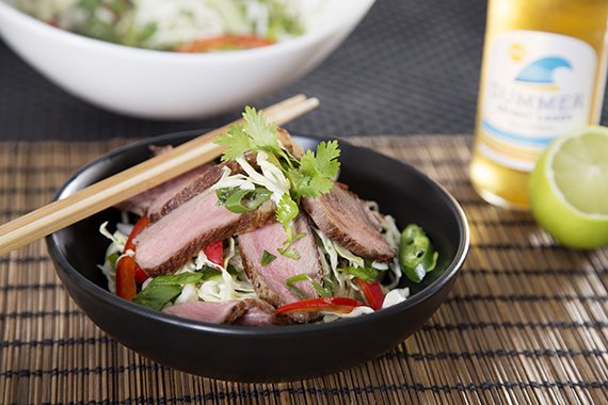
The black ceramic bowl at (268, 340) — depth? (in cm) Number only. 49.4
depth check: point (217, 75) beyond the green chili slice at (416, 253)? yep
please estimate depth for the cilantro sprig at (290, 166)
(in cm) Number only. 56.0
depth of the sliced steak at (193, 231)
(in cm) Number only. 55.0
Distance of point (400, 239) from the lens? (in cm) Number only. 61.1
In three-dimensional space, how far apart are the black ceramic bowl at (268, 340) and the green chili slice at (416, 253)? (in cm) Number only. 12.3
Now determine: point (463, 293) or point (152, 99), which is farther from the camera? point (152, 99)
